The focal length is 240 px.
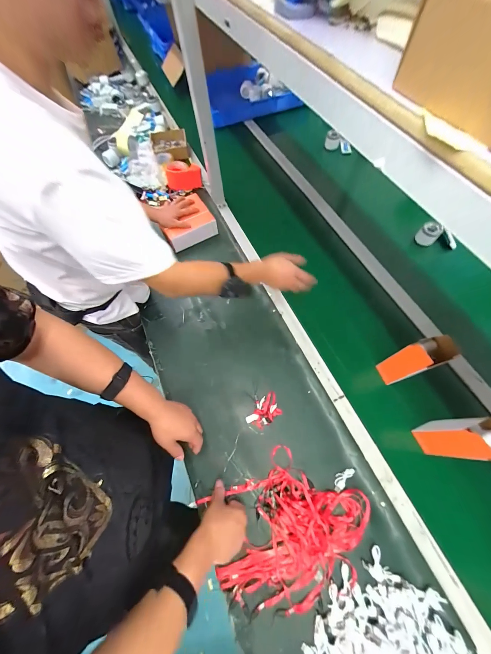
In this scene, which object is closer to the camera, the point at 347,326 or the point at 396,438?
the point at 396,438

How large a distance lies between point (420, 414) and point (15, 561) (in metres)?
0.78

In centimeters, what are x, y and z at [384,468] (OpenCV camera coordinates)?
(32.8, 33.4, 56.5)

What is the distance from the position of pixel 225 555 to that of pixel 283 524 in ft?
0.45

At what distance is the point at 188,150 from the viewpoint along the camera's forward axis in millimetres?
1112

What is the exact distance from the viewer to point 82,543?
0.25m

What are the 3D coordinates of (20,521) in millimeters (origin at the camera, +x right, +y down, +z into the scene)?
(-182, 158, 194)

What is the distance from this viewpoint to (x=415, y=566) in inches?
19.47

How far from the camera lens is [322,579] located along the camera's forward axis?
49.2 centimetres

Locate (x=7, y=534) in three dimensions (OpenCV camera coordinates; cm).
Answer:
(-18.6, 16.2, 18.7)

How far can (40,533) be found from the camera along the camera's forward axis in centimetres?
21.0

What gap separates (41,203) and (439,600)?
0.99 metres

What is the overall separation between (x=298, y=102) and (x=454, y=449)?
1372 mm

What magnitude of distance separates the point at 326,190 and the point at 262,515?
1.42 metres

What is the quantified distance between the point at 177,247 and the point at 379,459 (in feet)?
2.80

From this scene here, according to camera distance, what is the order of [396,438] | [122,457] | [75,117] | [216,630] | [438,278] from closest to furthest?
[122,457]
[75,117]
[396,438]
[438,278]
[216,630]

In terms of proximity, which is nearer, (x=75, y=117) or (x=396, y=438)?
(x=75, y=117)

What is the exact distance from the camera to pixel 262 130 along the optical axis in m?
1.25

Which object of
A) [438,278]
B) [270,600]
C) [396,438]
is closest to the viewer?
[270,600]

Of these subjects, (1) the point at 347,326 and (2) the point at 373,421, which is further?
(1) the point at 347,326

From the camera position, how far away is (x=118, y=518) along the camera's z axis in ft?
0.99

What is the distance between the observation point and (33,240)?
0.42m

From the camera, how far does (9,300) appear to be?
310 mm
